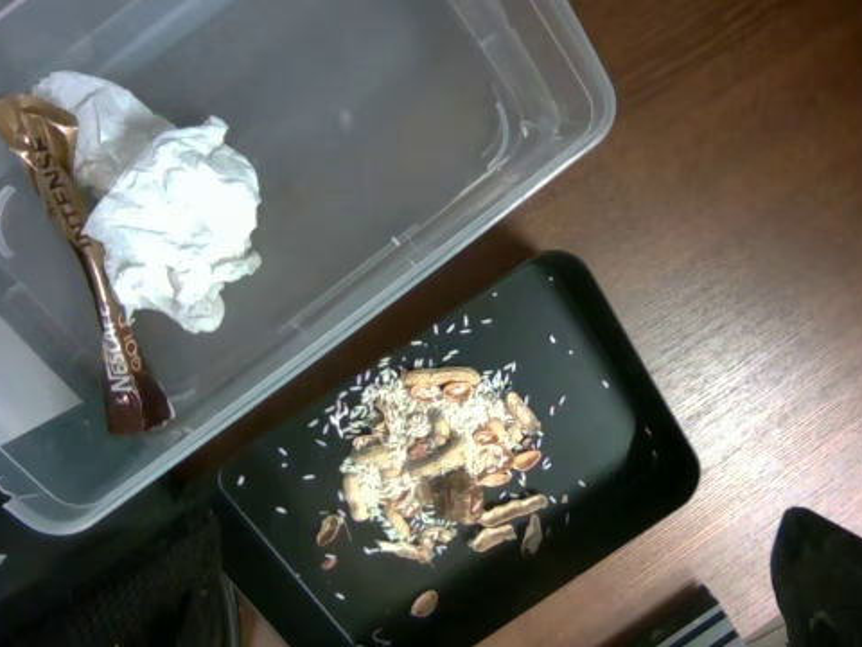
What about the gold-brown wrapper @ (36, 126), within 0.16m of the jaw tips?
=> No.
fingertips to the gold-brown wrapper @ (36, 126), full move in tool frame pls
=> 0.214m to the left, 0.042m up and 0.209m forward.
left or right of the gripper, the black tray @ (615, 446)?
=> right
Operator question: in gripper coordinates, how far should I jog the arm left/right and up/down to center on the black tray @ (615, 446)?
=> 0.082m to the right and 0.172m down.
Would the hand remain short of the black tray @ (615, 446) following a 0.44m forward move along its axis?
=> No.
